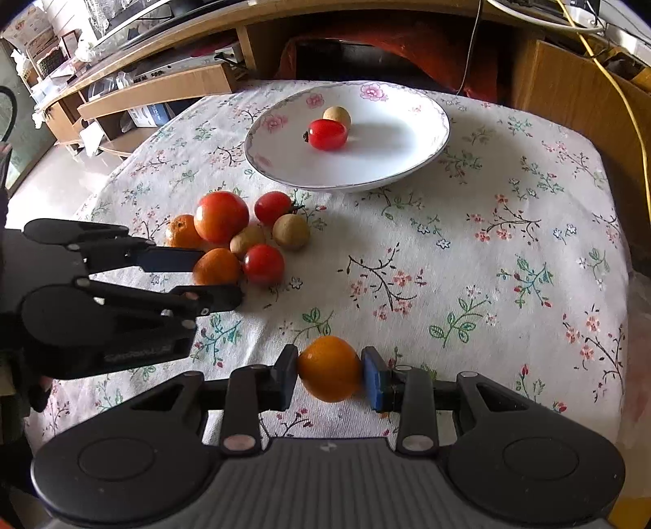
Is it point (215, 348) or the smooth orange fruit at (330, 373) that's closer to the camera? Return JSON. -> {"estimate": "smooth orange fruit at (330, 373)"}
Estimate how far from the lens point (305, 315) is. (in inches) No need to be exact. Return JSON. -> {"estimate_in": 7}
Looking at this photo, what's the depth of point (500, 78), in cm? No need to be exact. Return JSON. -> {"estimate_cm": 36}
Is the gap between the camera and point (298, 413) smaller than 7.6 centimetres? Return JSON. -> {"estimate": false}
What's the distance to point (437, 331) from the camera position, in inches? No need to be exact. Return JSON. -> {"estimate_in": 7}
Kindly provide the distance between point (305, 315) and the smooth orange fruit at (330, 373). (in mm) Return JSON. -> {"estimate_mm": 69}
